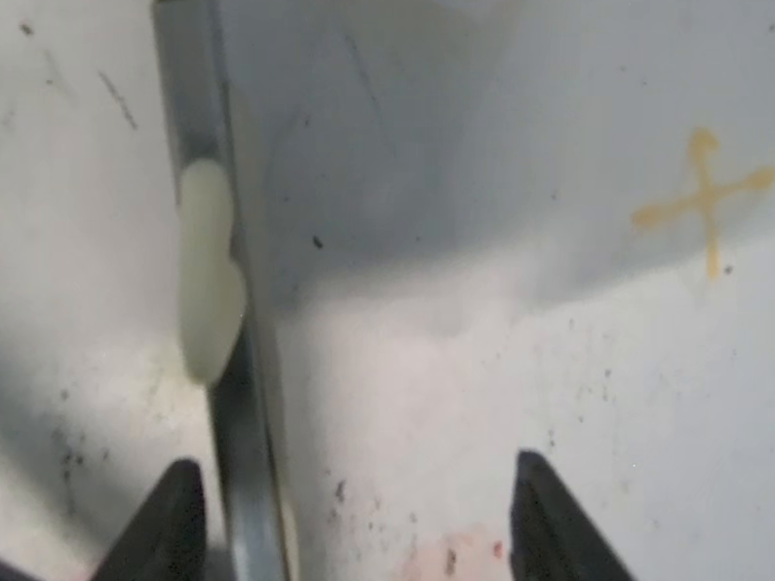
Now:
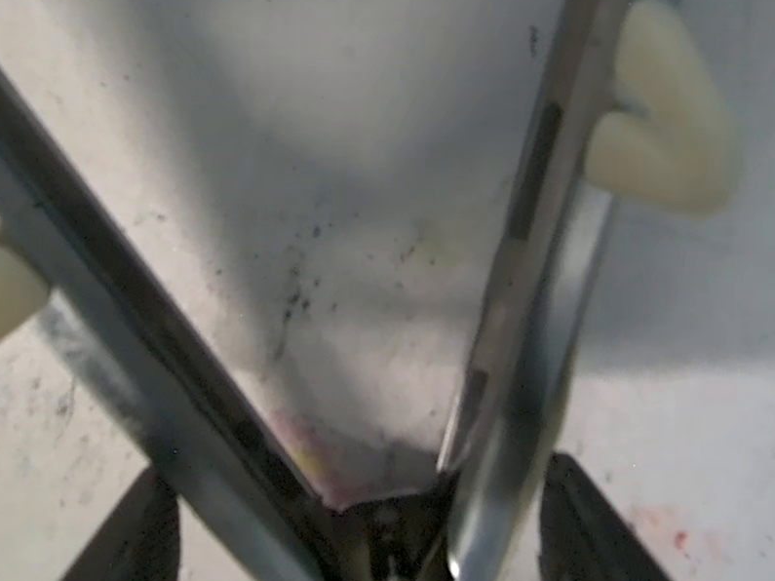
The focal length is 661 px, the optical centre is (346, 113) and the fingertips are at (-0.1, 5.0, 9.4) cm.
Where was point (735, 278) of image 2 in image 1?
[452, 313]
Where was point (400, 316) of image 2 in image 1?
[170, 443]
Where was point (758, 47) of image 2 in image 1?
[392, 118]
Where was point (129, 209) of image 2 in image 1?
out of view
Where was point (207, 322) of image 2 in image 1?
out of view
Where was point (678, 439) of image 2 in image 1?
[460, 464]
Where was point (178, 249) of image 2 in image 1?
out of view
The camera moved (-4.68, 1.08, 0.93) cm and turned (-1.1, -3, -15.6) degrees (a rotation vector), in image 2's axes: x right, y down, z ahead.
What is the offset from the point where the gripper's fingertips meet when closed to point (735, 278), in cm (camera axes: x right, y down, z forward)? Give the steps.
Match in image 1: (452, 313)
Lens distortion: small
Corrected for the turn = (452, 313) rotated by (1.1, 3, 15.6) degrees = (430, 327)
Parallax in x = 430 − 735 = -305 px
Pixels from centre = 430 − 346 = 84 px
Depth = (focal length × move right − pixels from centre × move ahead) ÷ parallax = (661 × (-4.68) − 84 × 0.93) ÷ (-305) = (-3093.48 − 78.12) ÷ (-305) = -3171.6 ÷ (-305) = 10.4 cm
Right of the camera ≈ 6.1 cm
Down from the camera ≈ 2.4 cm
From the fingertips = (right, down, depth) − fingertips = (6.1, 2.4, 10.4) − (-0.1, 5.0, 9.4) = (6.2, -2.6, 1.0) cm
Between the fingers? no
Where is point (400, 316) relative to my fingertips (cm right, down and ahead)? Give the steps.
Match in image 1: (170, 443)
Lens distortion: small
Corrected for the turn = (170, 443) rotated by (1.1, 3, 15.6) degrees = (129, 369)
Parallax in x = 129 − 400 = -271 px
Pixels from centre = 129 − 346 = -217 px
Depth = (focal length × move right − pixels from centre × move ahead) ÷ parallax = (661 × (-4.68) − (-217) × 0.93) ÷ (-271) = (-3093.48 − (-201.81)) ÷ (-271) = -2891.67 ÷ (-271) = 10.7 cm
Right of the camera ≈ 0.9 cm
Down from the camera ≈ 3.1 cm
From the fingertips = (right, down, depth) − fingertips = (0.9, 3.1, 10.7) − (-0.1, 5.0, 9.4) = (1.0, -1.9, 1.3) cm
Between the fingers? no
